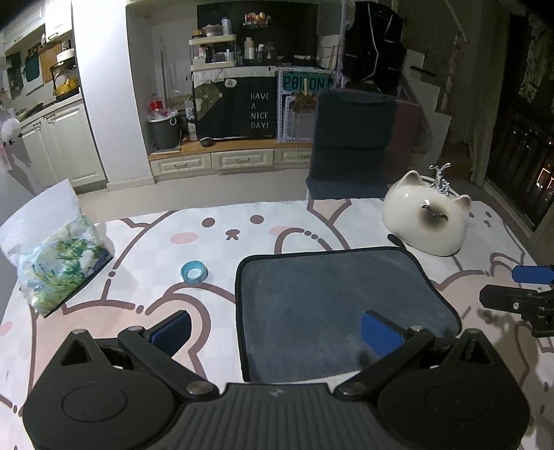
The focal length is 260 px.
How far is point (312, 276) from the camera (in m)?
0.372
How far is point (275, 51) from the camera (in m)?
1.455
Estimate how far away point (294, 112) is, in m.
1.699
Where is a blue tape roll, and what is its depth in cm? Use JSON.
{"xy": [194, 272], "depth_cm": 37.2}
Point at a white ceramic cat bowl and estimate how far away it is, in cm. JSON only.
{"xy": [429, 222], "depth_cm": 38.4}
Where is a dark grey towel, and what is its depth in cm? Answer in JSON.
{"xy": [332, 298], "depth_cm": 34.6}
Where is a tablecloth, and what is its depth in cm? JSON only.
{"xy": [242, 235], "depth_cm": 43.8}
